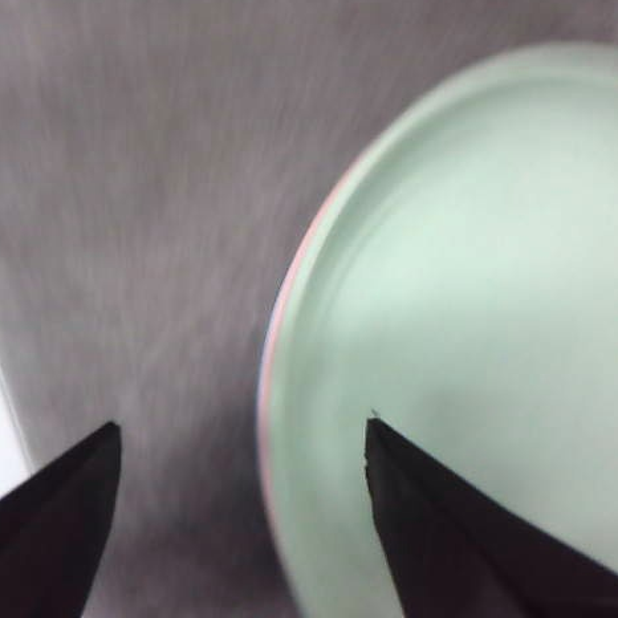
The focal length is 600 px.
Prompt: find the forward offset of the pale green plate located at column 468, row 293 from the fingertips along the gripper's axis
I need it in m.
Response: Roughly 0.089 m ahead of the tips.

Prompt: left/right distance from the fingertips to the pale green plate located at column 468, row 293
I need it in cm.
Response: Something like 7.7 cm to the right.

